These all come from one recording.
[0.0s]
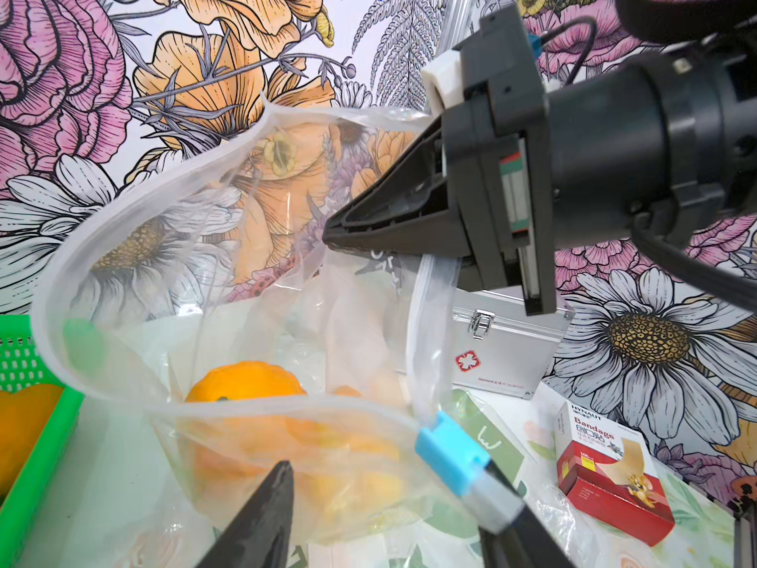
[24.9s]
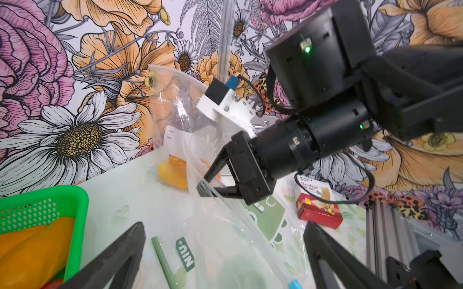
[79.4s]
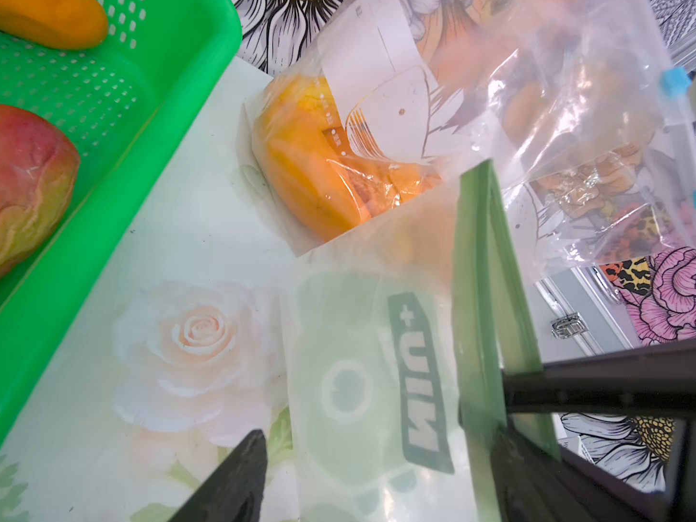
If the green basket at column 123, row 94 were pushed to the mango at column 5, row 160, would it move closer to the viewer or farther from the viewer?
closer
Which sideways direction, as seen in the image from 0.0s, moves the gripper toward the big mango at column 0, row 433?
left
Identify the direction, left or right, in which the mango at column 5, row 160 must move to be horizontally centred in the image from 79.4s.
right
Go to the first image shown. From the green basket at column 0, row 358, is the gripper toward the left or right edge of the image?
right
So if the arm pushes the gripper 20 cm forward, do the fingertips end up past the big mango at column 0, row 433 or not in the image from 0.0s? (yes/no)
yes
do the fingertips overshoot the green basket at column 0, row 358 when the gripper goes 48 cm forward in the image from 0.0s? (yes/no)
yes
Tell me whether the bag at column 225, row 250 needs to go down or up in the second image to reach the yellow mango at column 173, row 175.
up
